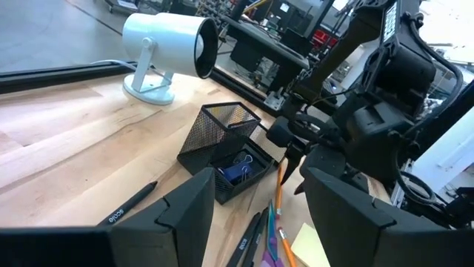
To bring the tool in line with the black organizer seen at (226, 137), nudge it left.
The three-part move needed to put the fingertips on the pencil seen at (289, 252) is 5.6 cm to the right, 20.1 cm down and 15.1 cm forward.
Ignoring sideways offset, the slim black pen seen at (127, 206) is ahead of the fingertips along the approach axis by 12.3 cm.
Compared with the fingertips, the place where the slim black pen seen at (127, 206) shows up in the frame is lower.
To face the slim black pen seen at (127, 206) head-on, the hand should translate 13.3 cm to the left and 10.7 cm down.
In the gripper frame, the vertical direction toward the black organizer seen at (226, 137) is down.
